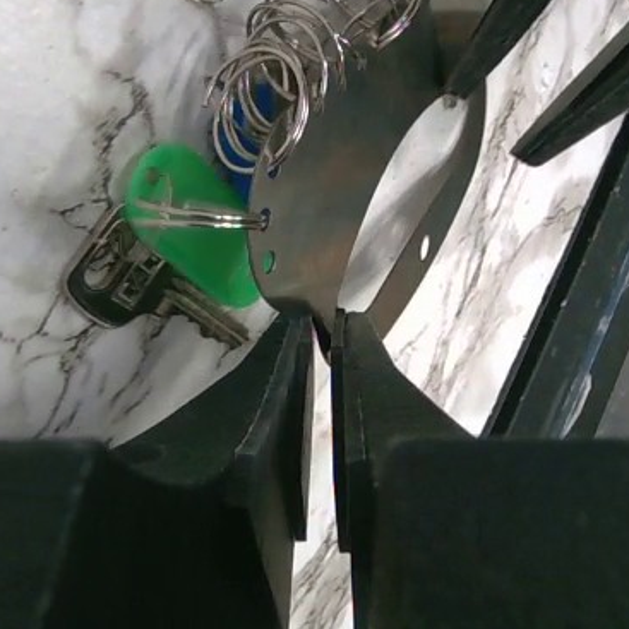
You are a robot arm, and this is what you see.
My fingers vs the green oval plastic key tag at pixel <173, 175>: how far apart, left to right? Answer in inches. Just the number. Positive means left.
1.2
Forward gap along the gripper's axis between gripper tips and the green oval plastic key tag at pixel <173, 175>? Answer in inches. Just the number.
0.8
